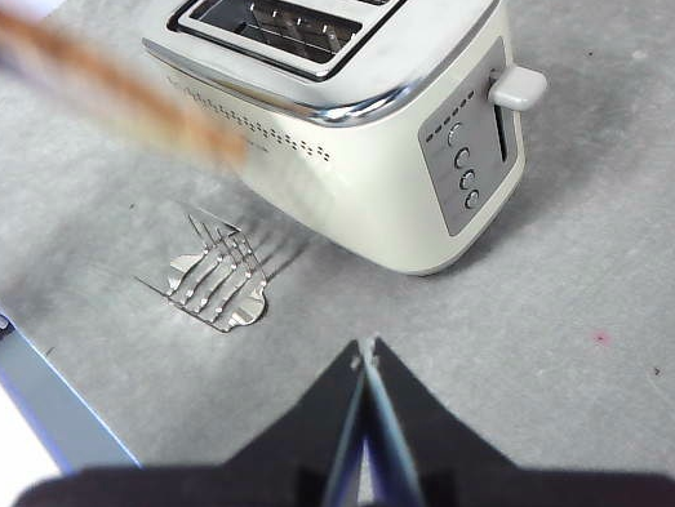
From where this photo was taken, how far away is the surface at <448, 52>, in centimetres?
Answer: 30.2 centimetres
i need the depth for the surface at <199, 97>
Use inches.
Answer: 15.7 inches
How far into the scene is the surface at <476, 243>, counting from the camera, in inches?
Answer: 17.1 inches
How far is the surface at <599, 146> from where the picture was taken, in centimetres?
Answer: 44.2 centimetres
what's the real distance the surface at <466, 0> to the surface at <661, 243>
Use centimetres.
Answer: 21.1 centimetres
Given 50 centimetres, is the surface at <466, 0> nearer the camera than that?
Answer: Yes
